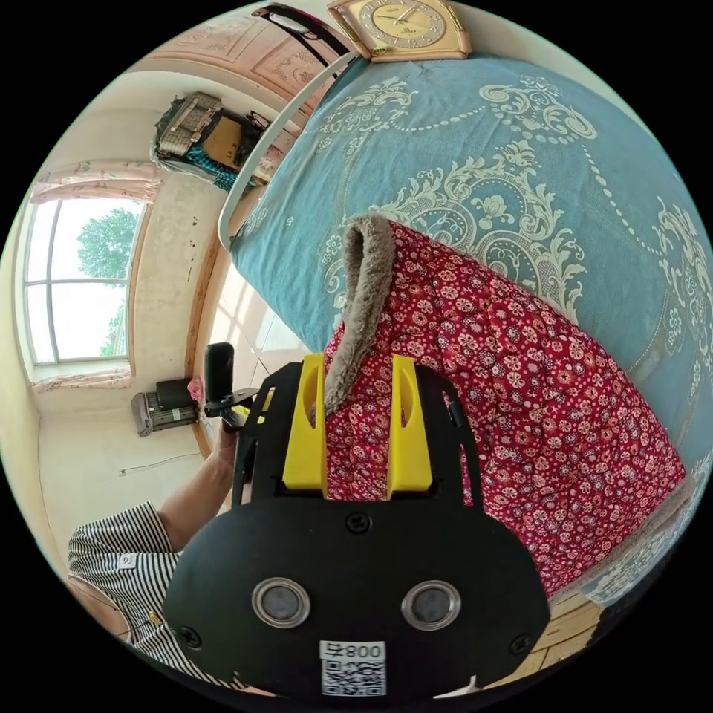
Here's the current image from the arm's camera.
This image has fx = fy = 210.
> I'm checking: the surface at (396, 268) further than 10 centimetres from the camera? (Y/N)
Y
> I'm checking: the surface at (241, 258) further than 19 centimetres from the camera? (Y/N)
Y
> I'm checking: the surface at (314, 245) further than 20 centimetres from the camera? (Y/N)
Y
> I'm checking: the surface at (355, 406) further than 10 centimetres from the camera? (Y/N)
Y
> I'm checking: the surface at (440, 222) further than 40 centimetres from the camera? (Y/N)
N
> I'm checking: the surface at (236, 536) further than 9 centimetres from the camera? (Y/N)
N
